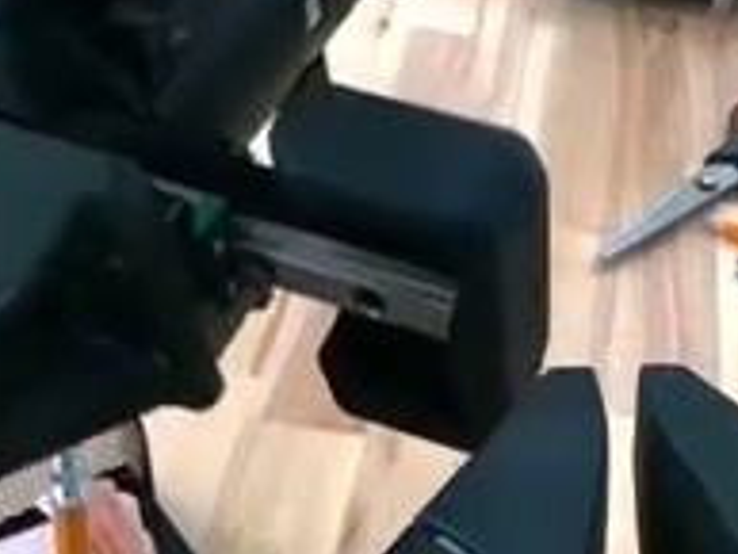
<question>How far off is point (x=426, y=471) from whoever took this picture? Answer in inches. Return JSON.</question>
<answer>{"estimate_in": 18.0}</answer>
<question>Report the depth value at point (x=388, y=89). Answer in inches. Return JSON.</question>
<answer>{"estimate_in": 25.0}</answer>
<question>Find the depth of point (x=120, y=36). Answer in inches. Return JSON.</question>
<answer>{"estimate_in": 7.9}</answer>
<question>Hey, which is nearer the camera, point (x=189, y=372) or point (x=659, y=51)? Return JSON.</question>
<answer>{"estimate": "point (x=189, y=372)"}</answer>
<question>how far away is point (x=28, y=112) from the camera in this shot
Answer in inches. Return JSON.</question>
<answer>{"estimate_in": 8.0}</answer>
